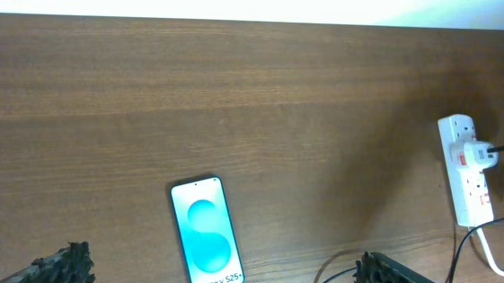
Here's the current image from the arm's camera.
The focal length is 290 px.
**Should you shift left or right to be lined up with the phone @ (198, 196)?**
left

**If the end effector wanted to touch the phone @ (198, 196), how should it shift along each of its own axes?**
left: 4.5 cm, down: 15.3 cm, forward: 28.0 cm

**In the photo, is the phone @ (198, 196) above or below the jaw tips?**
above

